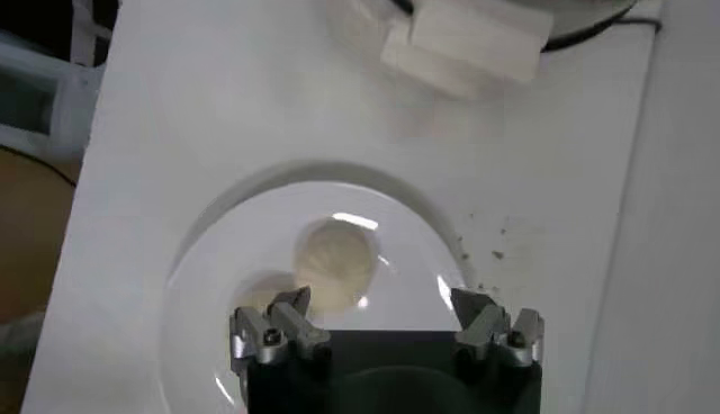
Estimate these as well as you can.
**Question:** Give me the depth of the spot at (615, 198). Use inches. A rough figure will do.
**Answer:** 18 inches or so.

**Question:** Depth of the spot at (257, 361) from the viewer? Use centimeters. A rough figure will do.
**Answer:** It's 14 centimeters away.

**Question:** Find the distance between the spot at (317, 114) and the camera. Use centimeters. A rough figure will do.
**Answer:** Maybe 39 centimeters.

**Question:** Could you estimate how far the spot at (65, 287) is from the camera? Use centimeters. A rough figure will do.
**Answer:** I'd say 35 centimeters.

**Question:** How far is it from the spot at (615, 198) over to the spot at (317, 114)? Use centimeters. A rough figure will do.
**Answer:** Approximately 38 centimeters.

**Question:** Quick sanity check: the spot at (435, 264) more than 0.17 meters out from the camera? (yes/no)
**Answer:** yes

